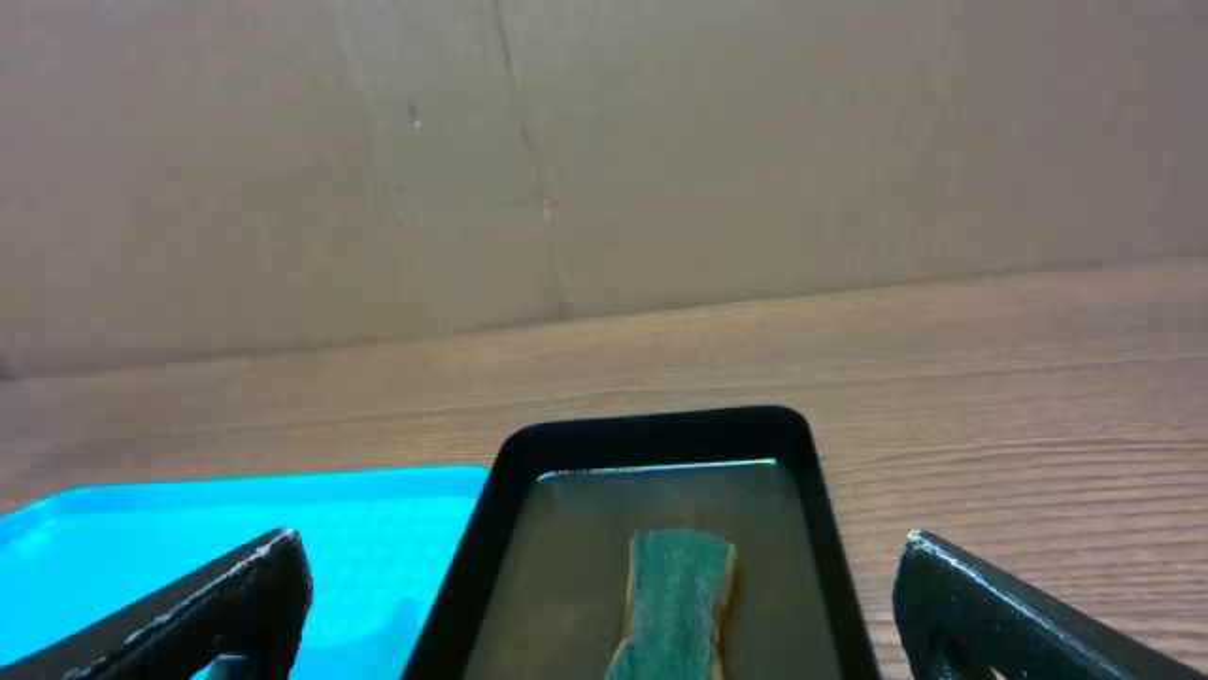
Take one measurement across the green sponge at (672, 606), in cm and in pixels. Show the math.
Real size ≈ 4.4 cm
Edges: (627, 601), (724, 613)
Apparent size = √((724 - 627)² + (613 - 601)²) = 98 px
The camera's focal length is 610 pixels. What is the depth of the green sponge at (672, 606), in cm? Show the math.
Depth = focal length × real size / apparent size = 610 × 4.4 / 98 = 27.4 cm
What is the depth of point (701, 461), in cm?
39.3
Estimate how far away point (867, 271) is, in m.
0.603
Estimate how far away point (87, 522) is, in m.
0.465
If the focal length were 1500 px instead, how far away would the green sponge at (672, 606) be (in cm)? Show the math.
Depth = focal length × real size / apparent size = 1500 × 4.4 / 98 = 67.3 cm
